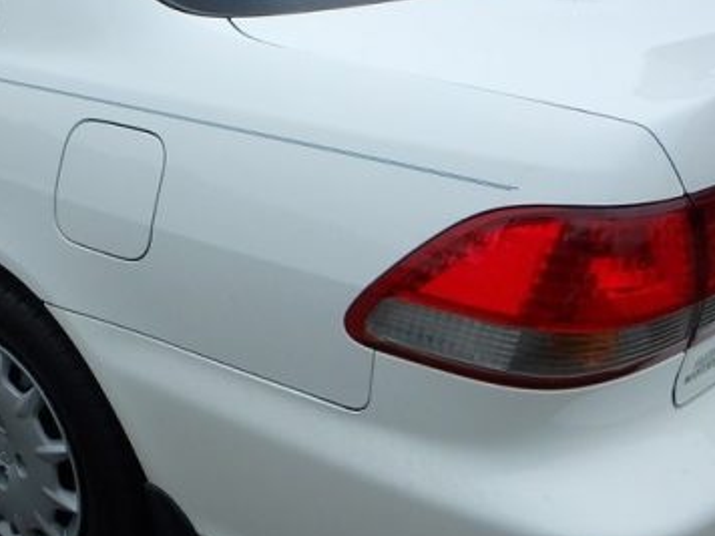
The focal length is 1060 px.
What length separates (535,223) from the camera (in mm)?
1363

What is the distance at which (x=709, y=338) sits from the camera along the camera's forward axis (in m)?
1.58

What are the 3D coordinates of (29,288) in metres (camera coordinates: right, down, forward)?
(-0.58, 0.04, 1.81)

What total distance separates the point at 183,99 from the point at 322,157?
27 centimetres

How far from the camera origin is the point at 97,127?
167cm

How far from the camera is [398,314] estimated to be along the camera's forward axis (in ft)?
4.66

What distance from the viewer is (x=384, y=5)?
181cm

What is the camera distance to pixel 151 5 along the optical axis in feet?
5.57

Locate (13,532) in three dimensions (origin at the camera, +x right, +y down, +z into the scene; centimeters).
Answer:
(-72, 55, 216)

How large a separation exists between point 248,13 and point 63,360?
680 mm

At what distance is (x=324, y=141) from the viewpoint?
1.46m

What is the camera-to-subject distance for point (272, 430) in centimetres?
156

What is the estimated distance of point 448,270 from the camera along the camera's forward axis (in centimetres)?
139

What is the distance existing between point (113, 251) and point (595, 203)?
0.74 m

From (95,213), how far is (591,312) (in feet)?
2.54

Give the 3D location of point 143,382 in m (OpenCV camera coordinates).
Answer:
(-0.35, 0.19, 1.69)
